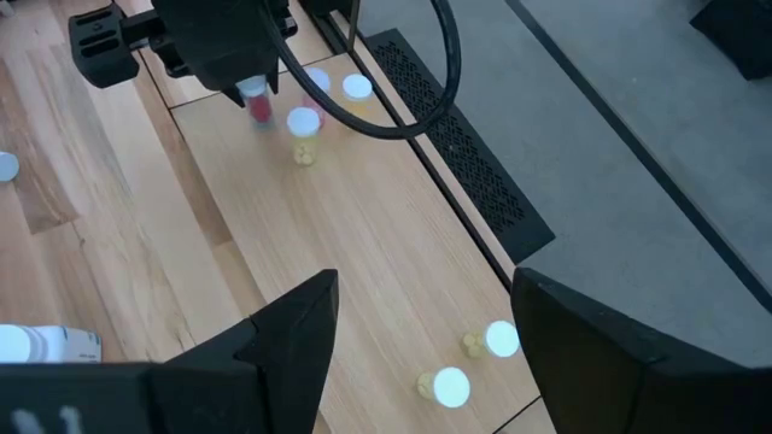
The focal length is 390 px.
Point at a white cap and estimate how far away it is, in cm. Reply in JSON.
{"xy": [502, 339], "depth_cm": 30.7}
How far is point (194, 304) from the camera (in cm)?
36.0
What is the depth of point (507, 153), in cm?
151.0
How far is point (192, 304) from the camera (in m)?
0.360
